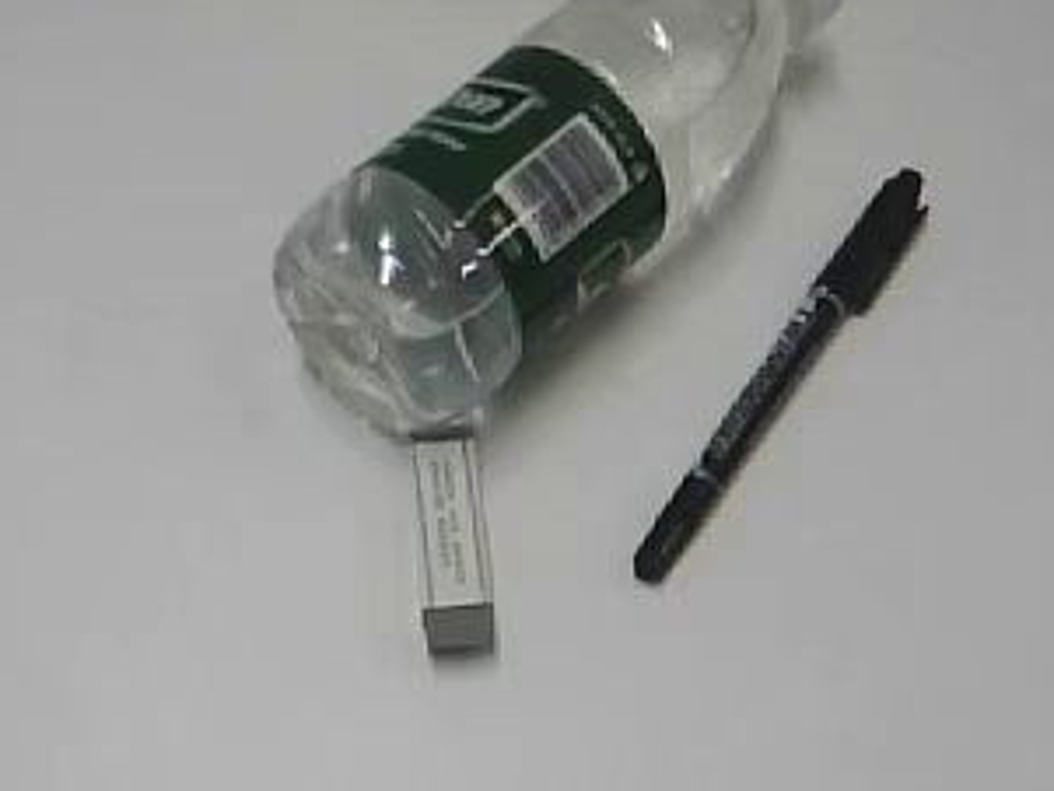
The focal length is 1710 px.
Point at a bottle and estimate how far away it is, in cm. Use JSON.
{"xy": [562, 173], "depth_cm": 36.4}
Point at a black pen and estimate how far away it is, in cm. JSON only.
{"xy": [852, 285], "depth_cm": 41.4}
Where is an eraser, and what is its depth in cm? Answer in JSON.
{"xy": [446, 463], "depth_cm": 38.4}
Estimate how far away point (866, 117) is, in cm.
45.8
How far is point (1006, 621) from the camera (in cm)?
37.5
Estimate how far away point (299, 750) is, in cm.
36.0
